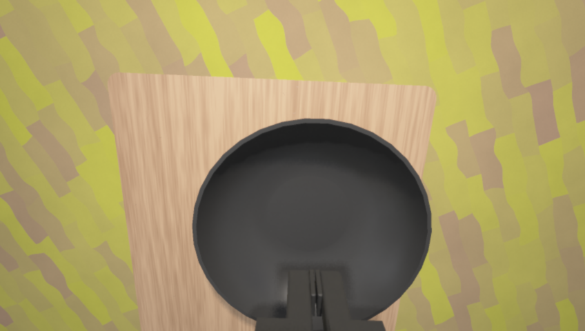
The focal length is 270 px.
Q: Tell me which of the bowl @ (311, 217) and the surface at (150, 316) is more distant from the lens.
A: the surface at (150, 316)
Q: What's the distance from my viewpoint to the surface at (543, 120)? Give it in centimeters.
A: about 21.6 cm
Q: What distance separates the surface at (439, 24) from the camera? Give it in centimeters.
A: about 19.8 cm
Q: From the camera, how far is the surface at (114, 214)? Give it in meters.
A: about 0.243 m
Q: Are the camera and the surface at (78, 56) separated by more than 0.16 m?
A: yep
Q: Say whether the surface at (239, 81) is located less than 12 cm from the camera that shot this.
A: nope
